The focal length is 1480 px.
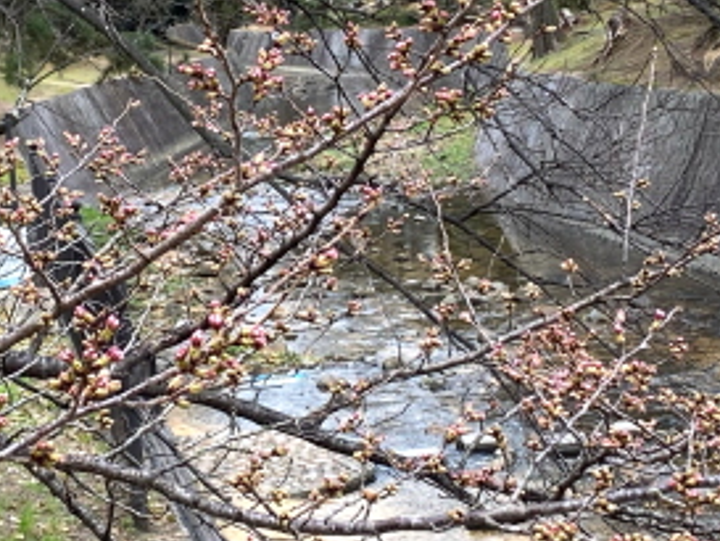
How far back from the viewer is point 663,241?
453 cm

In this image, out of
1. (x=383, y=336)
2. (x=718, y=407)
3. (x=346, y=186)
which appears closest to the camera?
(x=346, y=186)

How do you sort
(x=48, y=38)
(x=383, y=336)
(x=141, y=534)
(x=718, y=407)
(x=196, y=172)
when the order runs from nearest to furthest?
(x=718, y=407)
(x=196, y=172)
(x=141, y=534)
(x=383, y=336)
(x=48, y=38)

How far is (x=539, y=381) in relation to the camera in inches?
122

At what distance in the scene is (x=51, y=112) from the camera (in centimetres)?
2294

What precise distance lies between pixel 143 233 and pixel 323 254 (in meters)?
0.95

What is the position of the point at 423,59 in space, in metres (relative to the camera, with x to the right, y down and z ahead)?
(0.09, -0.29, 2.06)

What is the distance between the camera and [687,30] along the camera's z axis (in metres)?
20.0

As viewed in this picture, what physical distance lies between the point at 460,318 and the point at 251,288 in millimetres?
1727

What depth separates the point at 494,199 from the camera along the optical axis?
469 centimetres

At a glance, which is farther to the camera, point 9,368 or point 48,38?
point 48,38

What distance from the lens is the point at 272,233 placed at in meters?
2.58

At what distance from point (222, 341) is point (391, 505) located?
26.1 ft

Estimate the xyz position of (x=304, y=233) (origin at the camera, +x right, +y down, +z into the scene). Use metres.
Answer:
(-0.08, -0.05, 2.12)

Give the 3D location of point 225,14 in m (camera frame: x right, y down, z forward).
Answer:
(-0.60, -1.15, 6.57)

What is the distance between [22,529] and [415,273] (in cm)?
1030

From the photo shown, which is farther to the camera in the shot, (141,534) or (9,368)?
(141,534)

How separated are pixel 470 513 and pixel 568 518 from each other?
343 millimetres

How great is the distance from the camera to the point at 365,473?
2.63 m

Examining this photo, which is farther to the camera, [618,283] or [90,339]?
[618,283]

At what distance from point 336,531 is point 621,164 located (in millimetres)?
3538

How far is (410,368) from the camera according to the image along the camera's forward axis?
303cm

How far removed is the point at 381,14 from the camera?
538 centimetres
